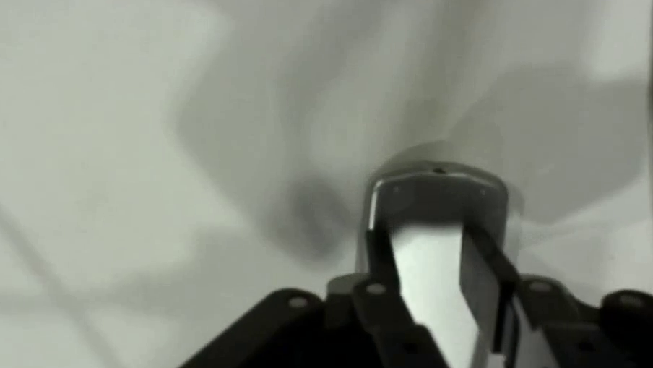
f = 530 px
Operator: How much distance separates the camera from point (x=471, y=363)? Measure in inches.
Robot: 7 inches
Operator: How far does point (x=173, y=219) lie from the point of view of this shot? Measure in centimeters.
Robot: 19 centimeters
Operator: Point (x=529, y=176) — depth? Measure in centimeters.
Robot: 18 centimeters
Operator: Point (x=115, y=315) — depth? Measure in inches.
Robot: 8 inches
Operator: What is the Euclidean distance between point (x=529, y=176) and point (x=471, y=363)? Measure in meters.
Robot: 0.07 meters
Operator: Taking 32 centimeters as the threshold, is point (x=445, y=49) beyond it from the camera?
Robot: nope
